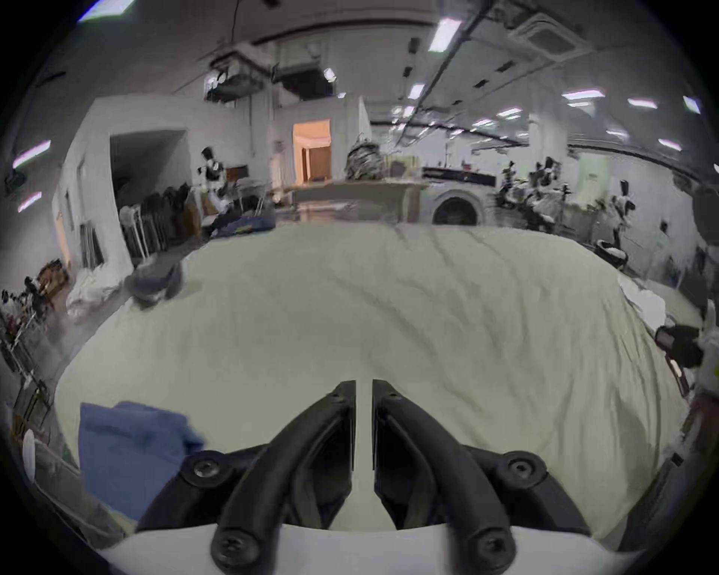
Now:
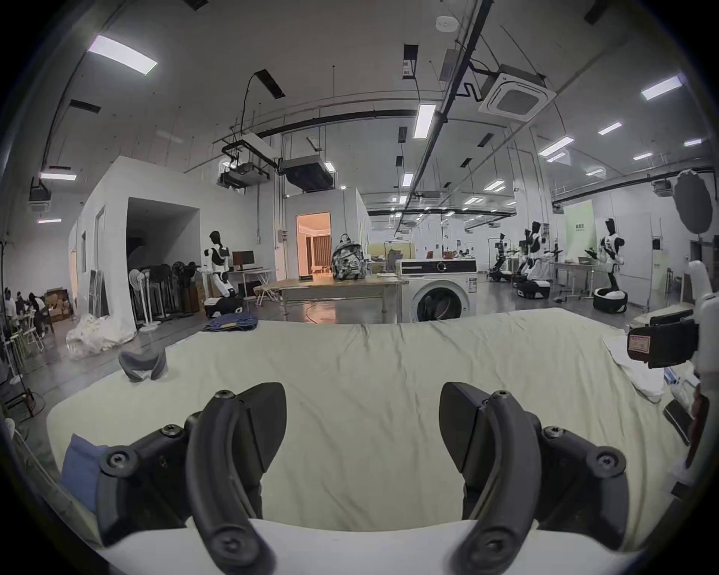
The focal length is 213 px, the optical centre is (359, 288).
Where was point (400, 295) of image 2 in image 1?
[418, 200]
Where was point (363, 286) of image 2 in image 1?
[382, 188]
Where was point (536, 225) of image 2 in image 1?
[549, 160]
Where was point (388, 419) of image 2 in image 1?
[458, 305]
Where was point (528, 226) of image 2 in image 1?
[541, 160]
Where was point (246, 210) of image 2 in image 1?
[238, 124]
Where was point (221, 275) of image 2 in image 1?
[217, 191]
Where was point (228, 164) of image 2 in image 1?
[216, 80]
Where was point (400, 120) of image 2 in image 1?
[413, 31]
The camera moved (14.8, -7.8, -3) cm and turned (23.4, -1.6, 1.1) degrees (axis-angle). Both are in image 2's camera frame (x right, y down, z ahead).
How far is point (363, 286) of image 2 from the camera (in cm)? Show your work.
Same point in image 1: (382, 188)
Lens distortion: too large to triangulate
Depth ≈ 141.5 cm
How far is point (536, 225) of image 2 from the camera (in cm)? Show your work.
Same point in image 1: (549, 160)
Lens distortion: too large to triangulate
Depth ≈ 322.7 cm
